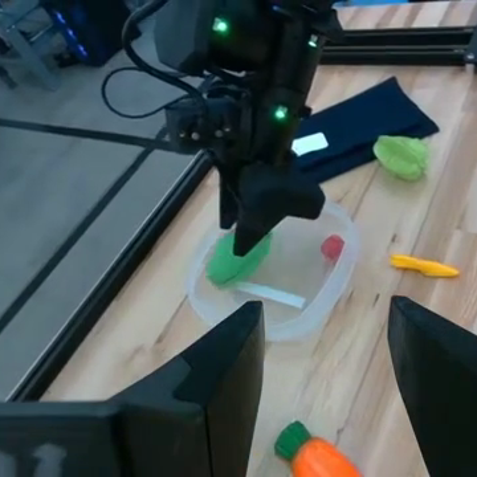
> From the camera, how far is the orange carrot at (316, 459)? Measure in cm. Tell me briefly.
About 32.8 centimeters.
